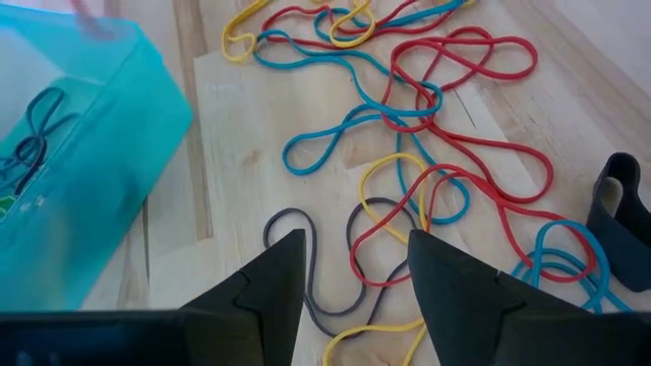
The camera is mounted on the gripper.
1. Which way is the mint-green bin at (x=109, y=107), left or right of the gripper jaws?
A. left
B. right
A. left
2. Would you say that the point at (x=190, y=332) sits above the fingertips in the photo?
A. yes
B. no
B. no
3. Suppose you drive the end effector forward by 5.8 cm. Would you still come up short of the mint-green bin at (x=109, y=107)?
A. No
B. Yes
B. Yes
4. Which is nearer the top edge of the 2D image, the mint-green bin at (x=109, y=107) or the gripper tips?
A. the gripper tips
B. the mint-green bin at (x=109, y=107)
B. the mint-green bin at (x=109, y=107)
